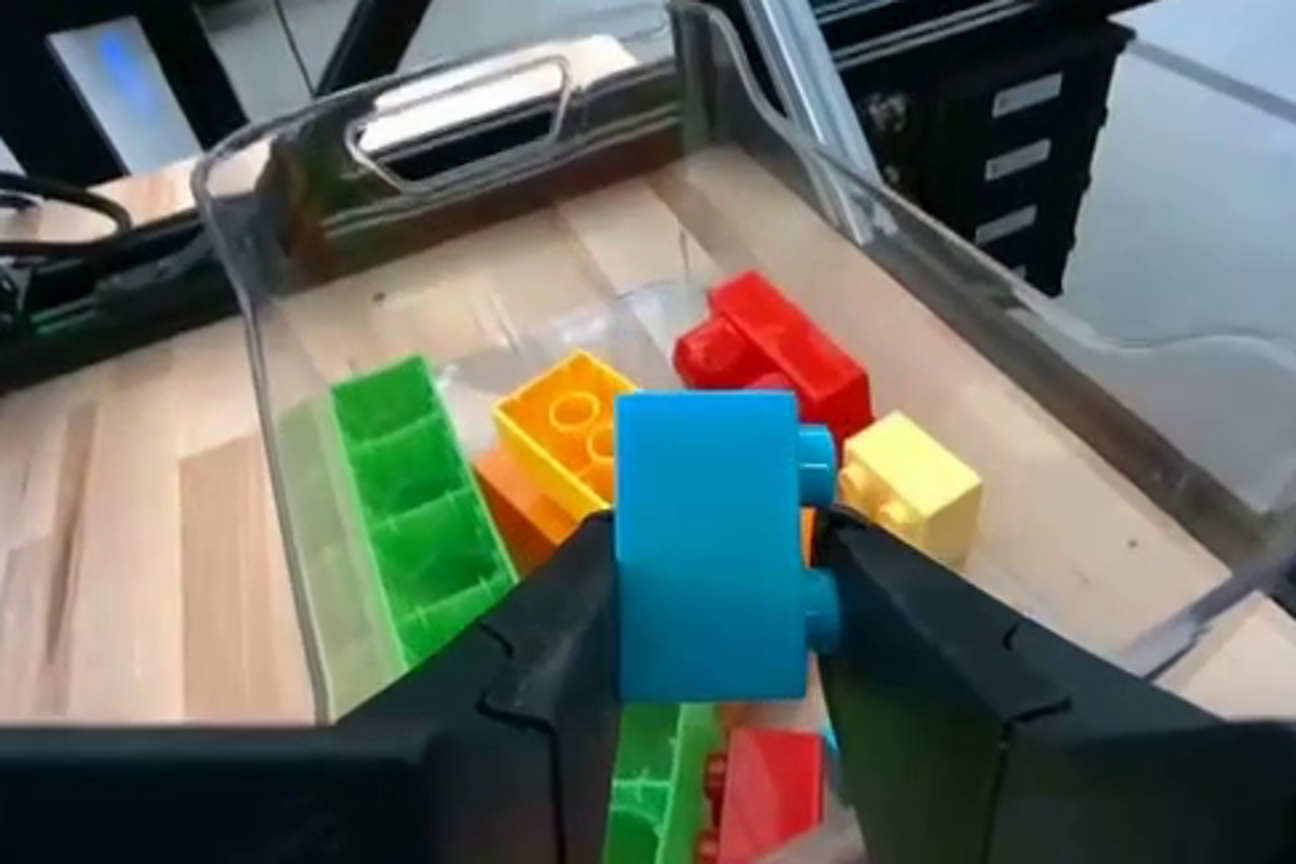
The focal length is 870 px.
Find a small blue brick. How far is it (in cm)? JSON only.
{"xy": [721, 465], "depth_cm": 8.9}
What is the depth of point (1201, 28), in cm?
201.3
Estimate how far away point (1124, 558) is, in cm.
23.5
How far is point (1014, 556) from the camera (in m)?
0.238
